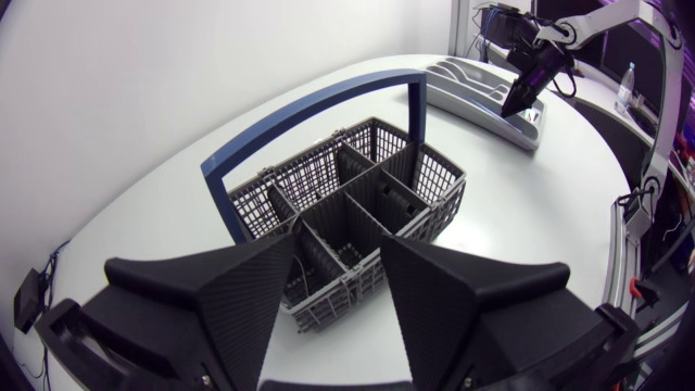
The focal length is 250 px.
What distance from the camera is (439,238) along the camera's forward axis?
1.020ft

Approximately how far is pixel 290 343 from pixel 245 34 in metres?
0.645

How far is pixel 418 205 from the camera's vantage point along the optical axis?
232 millimetres

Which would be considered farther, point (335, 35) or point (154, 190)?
point (335, 35)

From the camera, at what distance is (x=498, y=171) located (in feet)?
1.262

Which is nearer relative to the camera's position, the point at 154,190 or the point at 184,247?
the point at 184,247

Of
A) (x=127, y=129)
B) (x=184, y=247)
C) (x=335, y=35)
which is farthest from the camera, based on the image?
(x=335, y=35)

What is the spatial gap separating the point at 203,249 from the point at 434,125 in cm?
50.2

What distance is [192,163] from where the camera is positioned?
48.7 cm

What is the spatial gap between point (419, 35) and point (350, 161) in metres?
1.023

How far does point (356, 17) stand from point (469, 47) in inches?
34.80

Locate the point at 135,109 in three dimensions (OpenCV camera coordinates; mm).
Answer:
(-460, -155, 404)

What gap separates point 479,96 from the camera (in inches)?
19.60

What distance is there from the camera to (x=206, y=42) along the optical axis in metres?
0.457

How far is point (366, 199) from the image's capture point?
27.1 cm

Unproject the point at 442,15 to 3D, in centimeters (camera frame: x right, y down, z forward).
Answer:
(57.0, -87.4, 103.4)

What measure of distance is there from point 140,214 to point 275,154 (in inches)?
12.80

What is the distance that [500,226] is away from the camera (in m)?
0.307

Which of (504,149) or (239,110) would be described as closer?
(504,149)

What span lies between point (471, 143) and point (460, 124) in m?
0.071

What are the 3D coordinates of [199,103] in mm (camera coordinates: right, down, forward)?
(-344, -184, 526)

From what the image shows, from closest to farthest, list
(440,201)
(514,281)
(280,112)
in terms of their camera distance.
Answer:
(514,281) < (280,112) < (440,201)

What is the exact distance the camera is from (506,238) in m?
0.291
